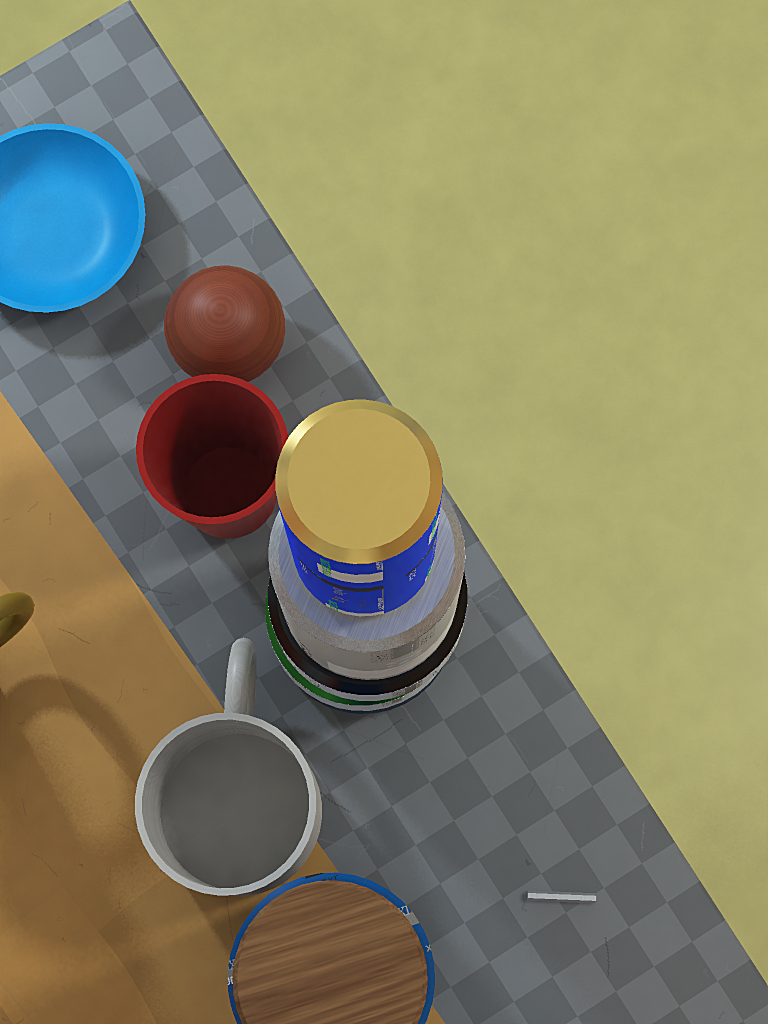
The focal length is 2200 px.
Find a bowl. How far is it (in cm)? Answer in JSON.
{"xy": [64, 217], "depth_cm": 106.7}
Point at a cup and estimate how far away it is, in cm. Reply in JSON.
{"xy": [213, 453], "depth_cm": 104.6}
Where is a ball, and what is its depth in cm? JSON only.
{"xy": [224, 323], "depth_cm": 100.4}
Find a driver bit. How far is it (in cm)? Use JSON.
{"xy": [561, 896], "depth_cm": 100.9}
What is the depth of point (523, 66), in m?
1.91
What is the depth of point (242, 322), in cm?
100.5
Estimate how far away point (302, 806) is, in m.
1.02
